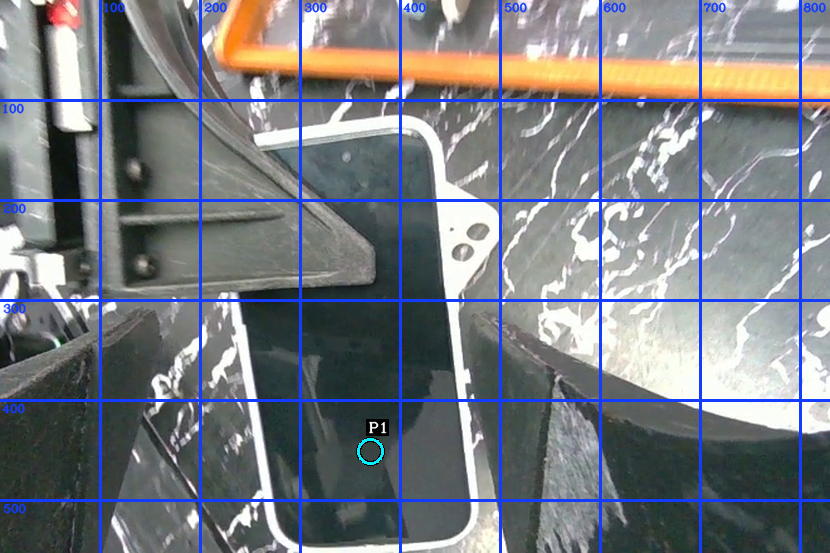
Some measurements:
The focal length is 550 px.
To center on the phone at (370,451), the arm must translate right.
